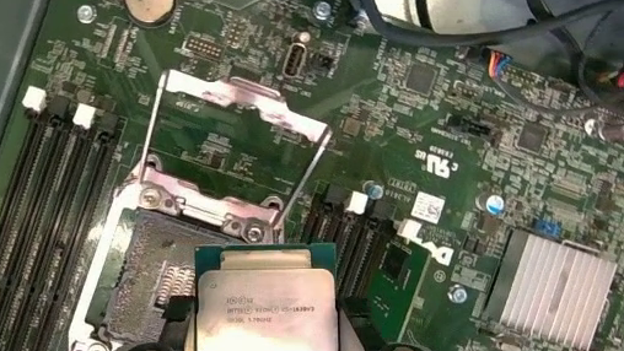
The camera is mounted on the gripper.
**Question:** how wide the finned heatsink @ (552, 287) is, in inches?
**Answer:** Probably around 1.9in.

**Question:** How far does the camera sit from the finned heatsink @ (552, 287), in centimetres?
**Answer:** The finned heatsink @ (552, 287) sits about 20.9cm away.

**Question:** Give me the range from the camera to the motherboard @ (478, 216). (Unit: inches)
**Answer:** The motherboard @ (478, 216) sits about 8.6in away.

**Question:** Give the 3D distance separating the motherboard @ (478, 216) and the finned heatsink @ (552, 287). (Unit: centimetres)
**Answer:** It comes to 4.2cm.

